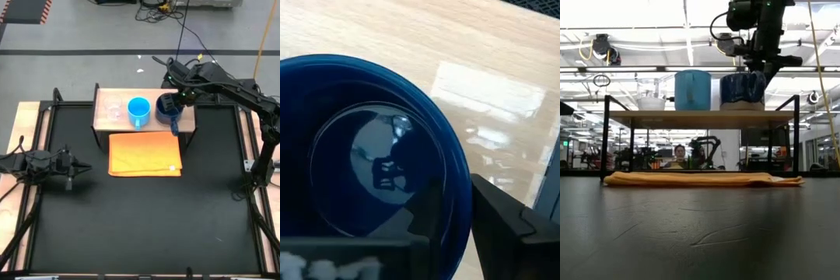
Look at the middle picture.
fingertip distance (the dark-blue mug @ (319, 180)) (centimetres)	8.1
